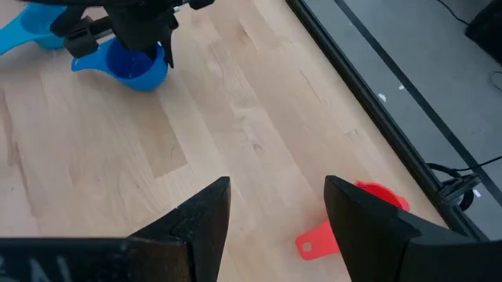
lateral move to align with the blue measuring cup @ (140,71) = left: 176 mm
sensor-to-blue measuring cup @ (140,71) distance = 369 mm
